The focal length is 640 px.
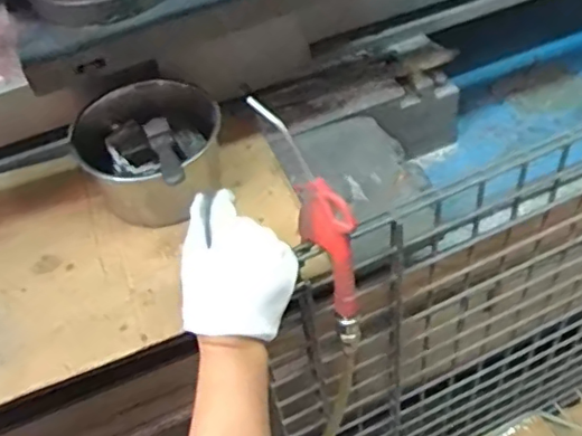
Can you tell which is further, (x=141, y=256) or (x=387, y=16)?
(x=387, y=16)

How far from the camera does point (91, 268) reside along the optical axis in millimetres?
666

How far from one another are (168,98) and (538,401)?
87.9 cm

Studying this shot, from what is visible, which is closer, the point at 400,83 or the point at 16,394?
the point at 16,394

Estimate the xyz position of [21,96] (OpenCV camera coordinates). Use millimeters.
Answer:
(-293, -132, 714)

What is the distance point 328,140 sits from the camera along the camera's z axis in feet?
2.536

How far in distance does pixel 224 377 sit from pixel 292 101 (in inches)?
16.23

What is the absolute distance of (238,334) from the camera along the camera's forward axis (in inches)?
20.57

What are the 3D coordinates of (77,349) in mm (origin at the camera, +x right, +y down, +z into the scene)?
(-199, 123, 610)

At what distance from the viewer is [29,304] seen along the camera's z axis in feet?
2.131

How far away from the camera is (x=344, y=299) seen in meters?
0.584

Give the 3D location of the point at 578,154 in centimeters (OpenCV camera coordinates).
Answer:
(29.6, -6.5, 65.2)

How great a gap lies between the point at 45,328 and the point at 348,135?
1.300 feet

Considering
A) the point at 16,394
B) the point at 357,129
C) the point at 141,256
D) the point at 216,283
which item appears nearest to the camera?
the point at 216,283

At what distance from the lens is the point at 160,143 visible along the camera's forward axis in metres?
0.684

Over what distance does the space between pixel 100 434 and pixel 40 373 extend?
0.775ft

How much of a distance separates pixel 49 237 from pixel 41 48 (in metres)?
0.196

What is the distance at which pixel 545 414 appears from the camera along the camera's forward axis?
119.1cm

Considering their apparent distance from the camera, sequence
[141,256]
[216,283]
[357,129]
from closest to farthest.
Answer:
[216,283] → [141,256] → [357,129]

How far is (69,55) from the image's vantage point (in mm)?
616

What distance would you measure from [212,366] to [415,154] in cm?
48.5

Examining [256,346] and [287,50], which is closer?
[256,346]

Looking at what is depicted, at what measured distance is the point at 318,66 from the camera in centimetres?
83.3
